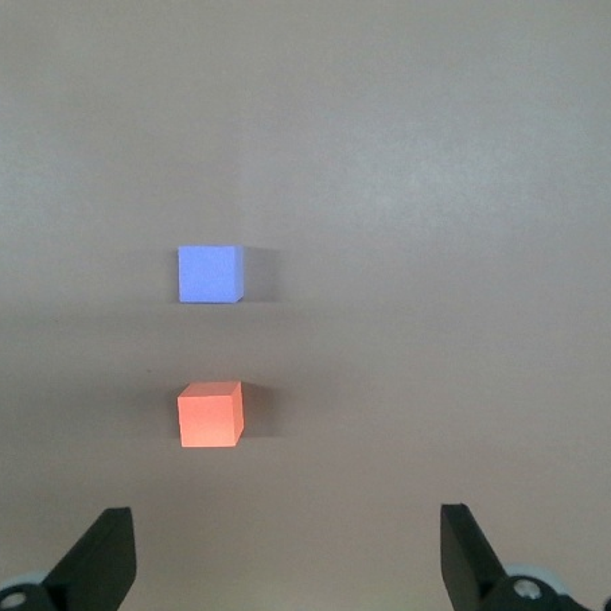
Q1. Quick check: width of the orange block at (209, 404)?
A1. Probably around 71 mm.

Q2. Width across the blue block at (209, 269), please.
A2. Maybe 66 mm.

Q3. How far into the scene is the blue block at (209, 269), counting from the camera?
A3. Roughly 550 mm from the viewpoint.

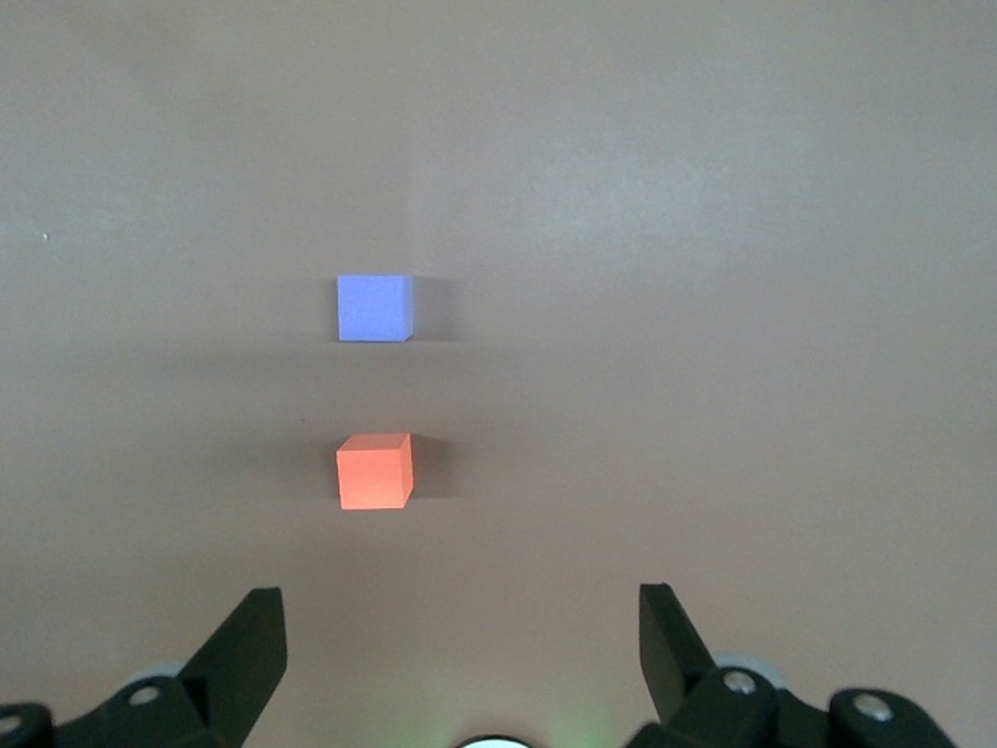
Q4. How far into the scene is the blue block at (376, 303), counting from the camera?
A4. Roughly 547 mm from the viewpoint.

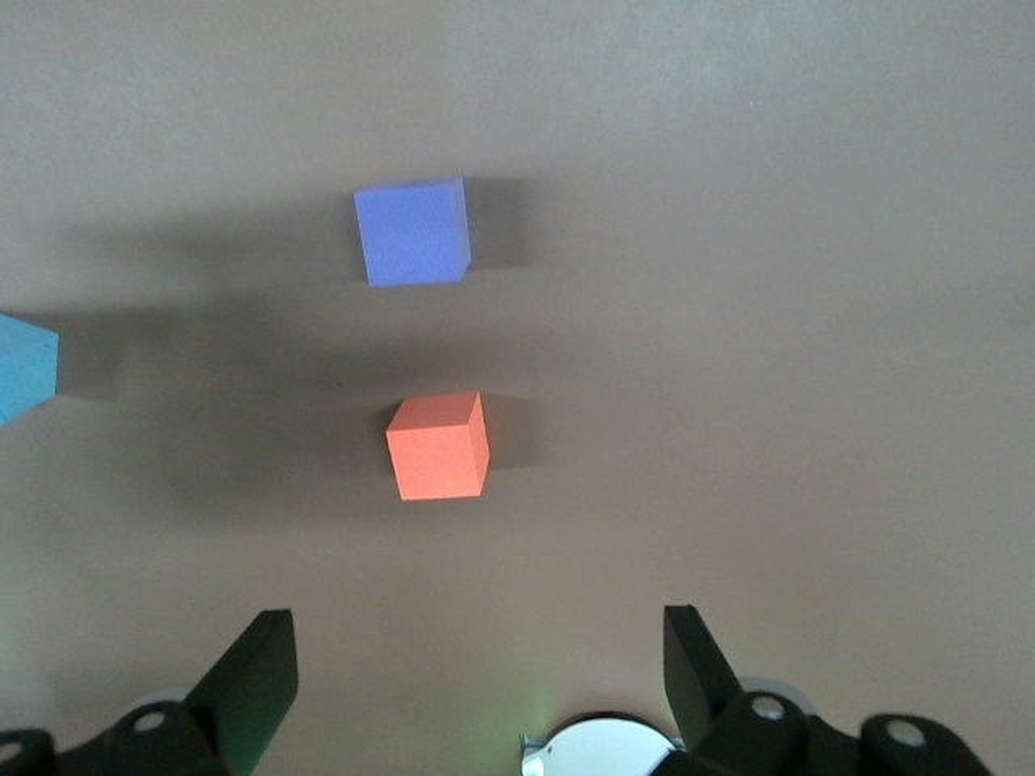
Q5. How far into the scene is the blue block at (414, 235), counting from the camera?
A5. Roughly 388 mm from the viewpoint.

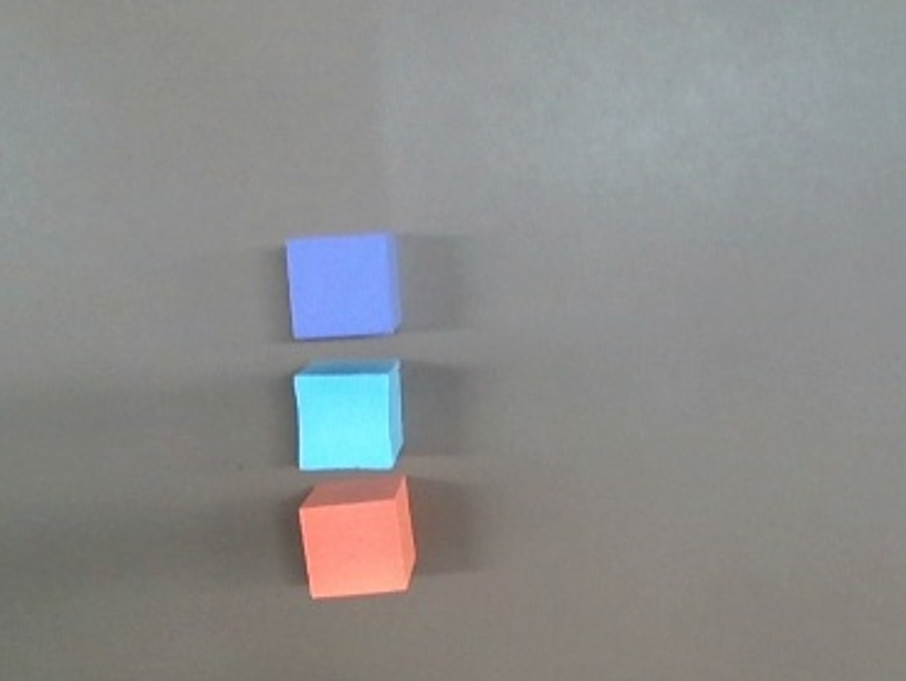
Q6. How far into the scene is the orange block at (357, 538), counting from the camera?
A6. Roughly 606 mm from the viewpoint.

